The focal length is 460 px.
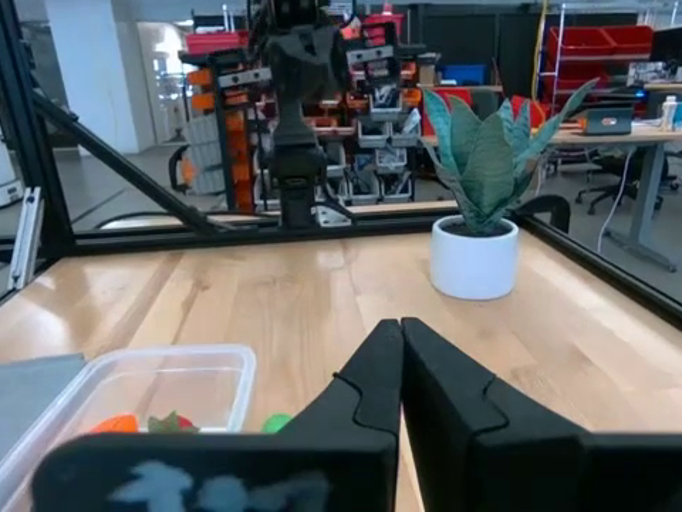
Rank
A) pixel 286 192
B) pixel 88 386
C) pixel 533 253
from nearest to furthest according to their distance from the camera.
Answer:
pixel 88 386
pixel 533 253
pixel 286 192

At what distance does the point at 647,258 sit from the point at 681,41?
2031 mm

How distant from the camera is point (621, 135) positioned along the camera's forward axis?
223.3 cm

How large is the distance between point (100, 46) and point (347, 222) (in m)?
4.871

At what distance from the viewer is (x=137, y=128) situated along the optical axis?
4.753 meters

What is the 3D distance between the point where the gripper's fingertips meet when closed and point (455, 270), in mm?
401

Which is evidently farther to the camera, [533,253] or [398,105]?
[398,105]

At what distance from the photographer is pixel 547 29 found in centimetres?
345.5

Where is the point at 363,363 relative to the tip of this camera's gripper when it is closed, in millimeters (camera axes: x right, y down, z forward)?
(-10, 0, -30)

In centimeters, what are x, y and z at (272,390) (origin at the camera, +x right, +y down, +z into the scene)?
(-5.5, 10.7, 36.7)

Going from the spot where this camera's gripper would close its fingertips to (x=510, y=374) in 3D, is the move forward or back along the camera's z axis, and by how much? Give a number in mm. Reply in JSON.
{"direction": "forward", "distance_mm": 263}

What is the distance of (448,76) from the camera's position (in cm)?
345.6

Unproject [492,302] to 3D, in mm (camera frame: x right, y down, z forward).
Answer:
(162, 50, 488)

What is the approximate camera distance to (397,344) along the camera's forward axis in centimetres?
8.7

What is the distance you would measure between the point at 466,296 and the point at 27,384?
0.410 m

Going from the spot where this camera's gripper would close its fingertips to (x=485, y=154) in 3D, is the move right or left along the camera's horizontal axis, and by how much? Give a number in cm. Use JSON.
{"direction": "right", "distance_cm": 12.4}

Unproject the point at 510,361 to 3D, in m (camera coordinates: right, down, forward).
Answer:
(0.146, 0.091, 0.389)

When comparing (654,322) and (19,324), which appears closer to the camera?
(654,322)

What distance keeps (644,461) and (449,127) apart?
18.36 inches

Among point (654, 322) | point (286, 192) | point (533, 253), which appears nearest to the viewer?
point (654, 322)

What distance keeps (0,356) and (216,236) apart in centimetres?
31.4

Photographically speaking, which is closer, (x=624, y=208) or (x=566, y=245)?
(x=566, y=245)

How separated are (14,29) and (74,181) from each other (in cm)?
392.4

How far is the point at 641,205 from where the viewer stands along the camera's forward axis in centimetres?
269.2

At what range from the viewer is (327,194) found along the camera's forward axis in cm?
73.3

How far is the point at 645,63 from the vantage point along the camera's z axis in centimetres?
344.5

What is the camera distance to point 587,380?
0.360 metres
